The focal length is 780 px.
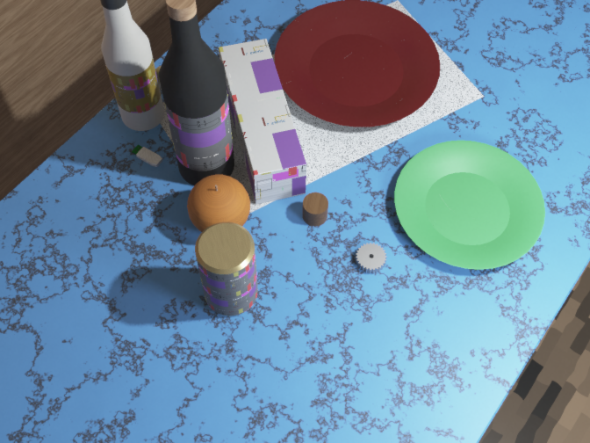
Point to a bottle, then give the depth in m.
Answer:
(196, 98), 0.886 m

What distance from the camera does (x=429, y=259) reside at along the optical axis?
0.996 m

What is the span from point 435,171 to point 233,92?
0.292 meters

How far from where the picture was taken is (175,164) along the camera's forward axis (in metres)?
1.065

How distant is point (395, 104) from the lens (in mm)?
1109

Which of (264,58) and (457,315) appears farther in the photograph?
(264,58)

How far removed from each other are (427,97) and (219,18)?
1.136ft

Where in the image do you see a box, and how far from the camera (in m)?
(263, 122), 1.013 m

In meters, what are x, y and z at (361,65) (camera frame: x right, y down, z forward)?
(0.098, -0.231, 1.151)

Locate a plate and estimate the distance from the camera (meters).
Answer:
[357,63], 1.153 meters

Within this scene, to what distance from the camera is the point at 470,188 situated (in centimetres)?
104.6

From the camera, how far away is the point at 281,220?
1023mm

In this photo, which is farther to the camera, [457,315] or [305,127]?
[305,127]

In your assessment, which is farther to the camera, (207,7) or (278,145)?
(207,7)

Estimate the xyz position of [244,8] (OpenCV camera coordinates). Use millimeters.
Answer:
(-78, -330, 1213)

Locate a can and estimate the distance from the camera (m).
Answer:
[227,268], 0.851 m

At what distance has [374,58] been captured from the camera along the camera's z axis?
115.9 cm

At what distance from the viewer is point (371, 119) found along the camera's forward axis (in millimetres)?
1084

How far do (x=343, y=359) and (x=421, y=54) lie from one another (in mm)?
483

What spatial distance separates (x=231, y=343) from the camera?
938 millimetres

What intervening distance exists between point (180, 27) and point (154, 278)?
32.1 centimetres
